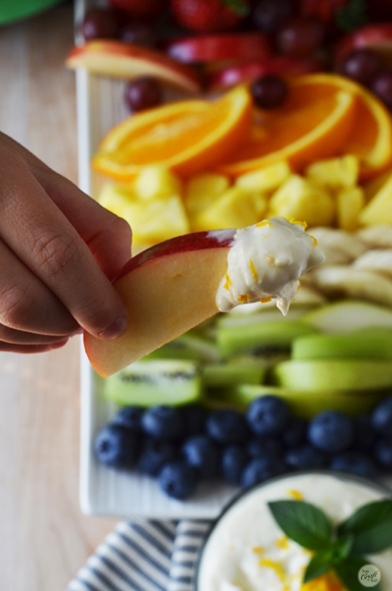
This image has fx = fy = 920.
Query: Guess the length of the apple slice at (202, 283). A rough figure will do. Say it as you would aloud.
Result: seven centimetres
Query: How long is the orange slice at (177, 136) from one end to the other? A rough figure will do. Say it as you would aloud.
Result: eight centimetres
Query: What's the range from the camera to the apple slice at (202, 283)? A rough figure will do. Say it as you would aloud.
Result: twenty-seven centimetres
